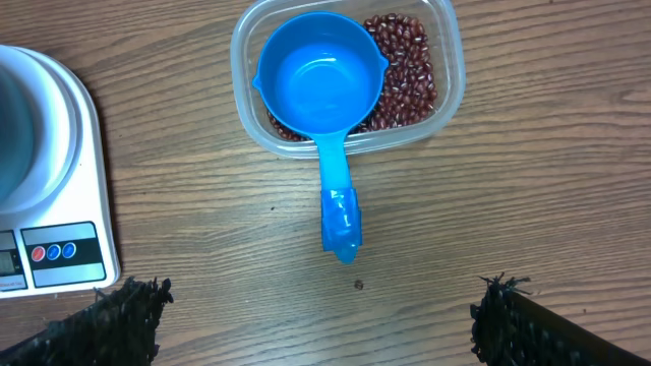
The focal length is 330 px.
left or right from the gripper to the scale seen at (57, 245) - Left.
jaw tip to the scoop seen at (321, 65) distance - 215 millimetres.
fingers to the scale seen at (57, 245) forward along the tool axis - 167 millimetres.
